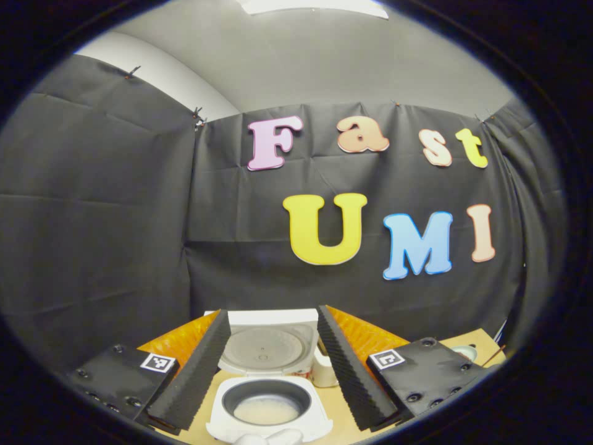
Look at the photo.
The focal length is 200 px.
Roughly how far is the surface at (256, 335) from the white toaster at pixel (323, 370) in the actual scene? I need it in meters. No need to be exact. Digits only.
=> 0.30
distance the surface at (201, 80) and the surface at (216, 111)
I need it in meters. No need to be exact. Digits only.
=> 0.62
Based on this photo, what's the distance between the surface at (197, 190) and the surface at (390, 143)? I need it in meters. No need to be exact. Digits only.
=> 1.06
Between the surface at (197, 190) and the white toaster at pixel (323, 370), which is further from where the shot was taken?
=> surface at (197, 190)
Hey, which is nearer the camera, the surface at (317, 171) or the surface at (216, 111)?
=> surface at (317, 171)
